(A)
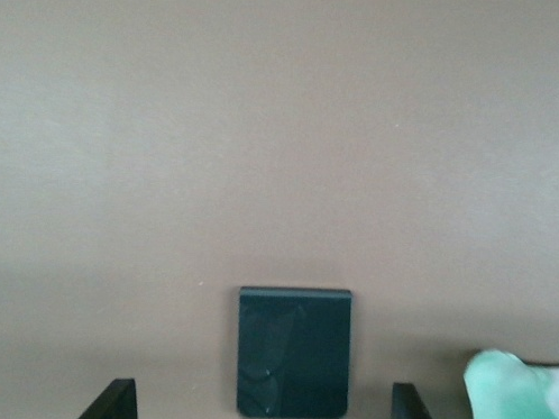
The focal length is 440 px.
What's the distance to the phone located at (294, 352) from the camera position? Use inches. 10.9
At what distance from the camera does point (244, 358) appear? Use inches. 10.9
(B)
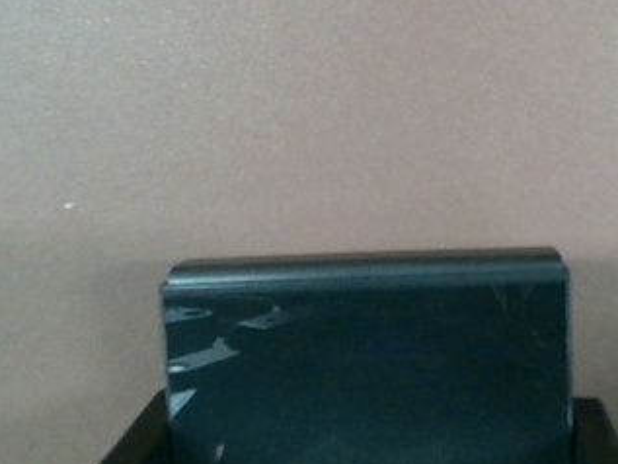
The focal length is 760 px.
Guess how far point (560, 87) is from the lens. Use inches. 6.4
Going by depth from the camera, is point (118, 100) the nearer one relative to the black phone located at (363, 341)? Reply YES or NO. NO
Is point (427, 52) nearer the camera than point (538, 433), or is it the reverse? point (538, 433)
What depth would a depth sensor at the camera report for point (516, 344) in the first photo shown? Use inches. 11.0
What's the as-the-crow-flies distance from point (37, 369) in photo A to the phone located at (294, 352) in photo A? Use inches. 6.7
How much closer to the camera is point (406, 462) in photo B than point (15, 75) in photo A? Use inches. 5.9
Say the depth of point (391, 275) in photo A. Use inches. 11.2
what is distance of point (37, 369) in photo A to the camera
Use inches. 11.2
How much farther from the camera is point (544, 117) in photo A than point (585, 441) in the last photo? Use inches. 6.2
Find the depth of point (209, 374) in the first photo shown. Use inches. 11.1
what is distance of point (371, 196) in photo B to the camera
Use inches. 6.6
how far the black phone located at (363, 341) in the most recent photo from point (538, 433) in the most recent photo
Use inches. 1.4
